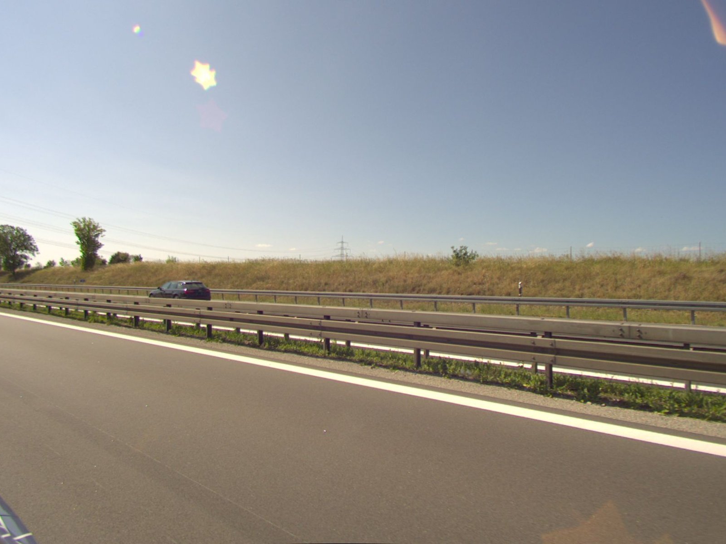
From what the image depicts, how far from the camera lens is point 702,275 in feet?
64.0

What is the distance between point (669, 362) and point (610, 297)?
17.1m

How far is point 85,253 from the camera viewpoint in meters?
62.9

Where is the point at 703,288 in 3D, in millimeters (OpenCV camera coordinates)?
(13745, 627, 18867)

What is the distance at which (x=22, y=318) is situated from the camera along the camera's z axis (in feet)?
56.5

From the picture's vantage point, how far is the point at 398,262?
3377cm

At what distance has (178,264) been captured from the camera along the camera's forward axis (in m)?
50.5

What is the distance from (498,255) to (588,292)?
8.21m

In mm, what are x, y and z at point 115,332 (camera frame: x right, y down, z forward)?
(-7010, 1662, 12571)

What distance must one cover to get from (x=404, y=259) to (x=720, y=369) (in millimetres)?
28251

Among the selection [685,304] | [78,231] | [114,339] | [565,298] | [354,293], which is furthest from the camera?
[78,231]

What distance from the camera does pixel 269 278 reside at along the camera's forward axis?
36.1 m

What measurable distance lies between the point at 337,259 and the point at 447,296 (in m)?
15.2

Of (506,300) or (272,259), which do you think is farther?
(272,259)

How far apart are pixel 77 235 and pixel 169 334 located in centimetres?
6380

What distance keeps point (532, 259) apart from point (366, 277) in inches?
411

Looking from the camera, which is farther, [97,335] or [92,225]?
[92,225]

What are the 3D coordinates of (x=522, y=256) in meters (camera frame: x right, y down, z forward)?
(9.75, -0.91, 28.11)

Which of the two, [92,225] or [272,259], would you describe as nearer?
[272,259]

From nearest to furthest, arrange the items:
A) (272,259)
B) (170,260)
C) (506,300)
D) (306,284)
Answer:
1. (506,300)
2. (306,284)
3. (272,259)
4. (170,260)

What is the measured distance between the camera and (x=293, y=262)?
43.2m

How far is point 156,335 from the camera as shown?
39.0 ft

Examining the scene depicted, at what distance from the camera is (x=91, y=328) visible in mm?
13736
